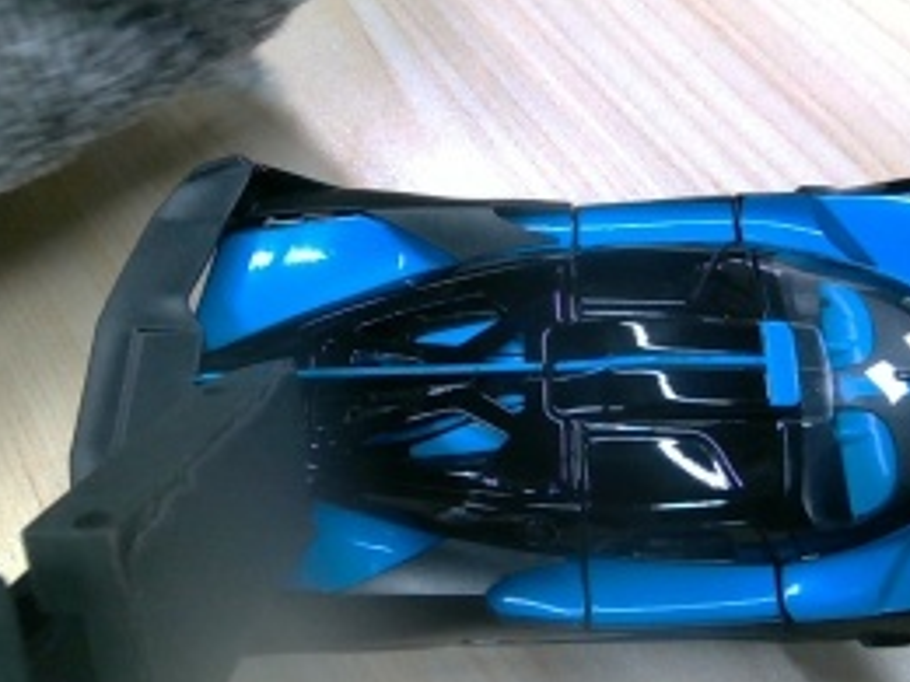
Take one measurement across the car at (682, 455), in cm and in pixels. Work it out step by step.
Physical span ≈ 6.2 cm
Endpoints: (679, 627), (687, 200)
Span in the image = √((687 − 679)² + (627 − 200)²) = 427 px
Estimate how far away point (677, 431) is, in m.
0.093
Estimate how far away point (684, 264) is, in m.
0.106
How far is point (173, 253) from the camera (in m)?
0.105
